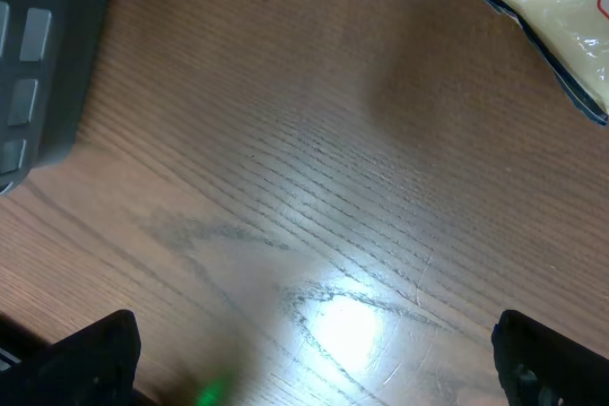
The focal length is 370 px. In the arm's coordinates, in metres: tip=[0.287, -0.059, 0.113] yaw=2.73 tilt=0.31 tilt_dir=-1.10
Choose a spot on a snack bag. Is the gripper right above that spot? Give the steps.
Snack bag: at (599, 37)
Where the gripper would land: (361, 208)
Offset right in the picture ≈ 0.086 m
Offset up in the picture ≈ 0.082 m
Picture right, in the arm's axes = (cos(yaw), sin(yaw)) = (cos(2.73), sin(2.73)) = (-0.916, 0.400)
Picture up, in the arm's axes = (-sin(yaw), cos(yaw)) = (-0.400, -0.916)
Move = offset right × picture right + offset up × picture up = 0.086 × (-0.916, 0.400) + 0.082 × (-0.400, -0.916) = (-0.112, -0.041) m
Goal = tip + move = (0.287, -0.059) + (-0.112, -0.041) = (0.175, -0.100) m
Distance to move = √((-0.112)² + (-0.041)²) = 0.119 m
Lined up (within 0.02 m)? 0.119 ≥ 0.02, so no
